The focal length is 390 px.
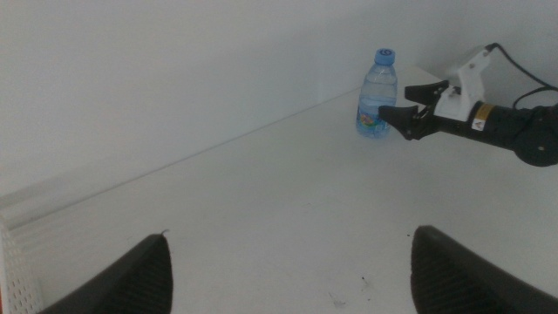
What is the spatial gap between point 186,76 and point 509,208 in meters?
0.535

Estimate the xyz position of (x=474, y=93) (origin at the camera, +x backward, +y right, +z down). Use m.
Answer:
(-0.551, 0.266, -0.091)

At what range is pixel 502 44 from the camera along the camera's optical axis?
0.882m

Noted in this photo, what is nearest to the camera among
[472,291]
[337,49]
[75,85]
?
[472,291]

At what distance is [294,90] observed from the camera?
76.0 centimetres

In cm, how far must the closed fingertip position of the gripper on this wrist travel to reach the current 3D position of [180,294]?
45.4

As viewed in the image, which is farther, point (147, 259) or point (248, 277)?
point (248, 277)

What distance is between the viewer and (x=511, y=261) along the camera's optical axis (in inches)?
21.15

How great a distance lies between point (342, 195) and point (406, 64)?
426mm

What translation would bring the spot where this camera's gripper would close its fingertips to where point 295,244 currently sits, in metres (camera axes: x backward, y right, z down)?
(-0.453, 0.013, 0.095)

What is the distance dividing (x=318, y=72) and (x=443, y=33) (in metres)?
0.352

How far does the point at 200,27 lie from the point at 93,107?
0.632 feet

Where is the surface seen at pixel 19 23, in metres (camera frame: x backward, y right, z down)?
(-0.457, -0.306, -0.158)

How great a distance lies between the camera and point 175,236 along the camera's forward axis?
23.32 inches

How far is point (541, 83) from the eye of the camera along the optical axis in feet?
2.703

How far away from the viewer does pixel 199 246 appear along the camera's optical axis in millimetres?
577

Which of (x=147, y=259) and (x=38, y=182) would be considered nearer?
(x=147, y=259)

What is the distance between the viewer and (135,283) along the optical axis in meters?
0.091

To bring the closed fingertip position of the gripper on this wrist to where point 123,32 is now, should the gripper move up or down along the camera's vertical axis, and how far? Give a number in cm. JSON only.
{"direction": "up", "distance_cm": 19.7}

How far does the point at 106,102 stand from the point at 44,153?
11.4 cm

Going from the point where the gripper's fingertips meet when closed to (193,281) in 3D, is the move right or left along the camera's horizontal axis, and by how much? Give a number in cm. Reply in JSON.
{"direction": "left", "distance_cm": 12.6}

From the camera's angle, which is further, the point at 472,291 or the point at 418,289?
the point at 418,289

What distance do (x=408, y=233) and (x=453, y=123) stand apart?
172 mm

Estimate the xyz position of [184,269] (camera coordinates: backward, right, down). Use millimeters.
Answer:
(-551, -138, 153)

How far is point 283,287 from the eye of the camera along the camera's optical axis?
52.4 centimetres

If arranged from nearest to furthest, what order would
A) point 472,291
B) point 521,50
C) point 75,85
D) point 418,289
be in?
point 472,291 < point 418,289 < point 75,85 < point 521,50

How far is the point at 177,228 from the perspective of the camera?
603 mm
